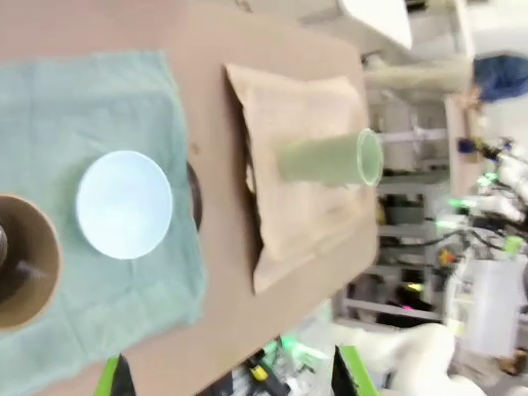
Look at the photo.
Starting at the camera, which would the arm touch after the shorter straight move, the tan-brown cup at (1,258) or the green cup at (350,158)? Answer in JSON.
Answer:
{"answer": "the tan-brown cup"}
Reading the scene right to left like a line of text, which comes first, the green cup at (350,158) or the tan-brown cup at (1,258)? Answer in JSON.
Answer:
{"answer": "the green cup"}
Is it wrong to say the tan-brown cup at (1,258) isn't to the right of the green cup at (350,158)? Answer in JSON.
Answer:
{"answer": "no"}
